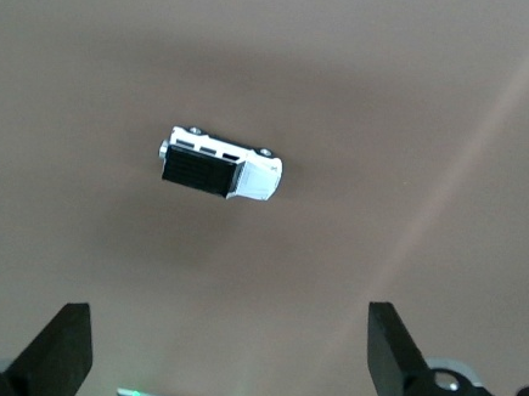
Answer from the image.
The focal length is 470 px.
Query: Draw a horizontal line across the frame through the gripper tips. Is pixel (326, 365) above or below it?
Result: below
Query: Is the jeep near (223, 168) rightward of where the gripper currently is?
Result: no
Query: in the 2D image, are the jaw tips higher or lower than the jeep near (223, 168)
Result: lower
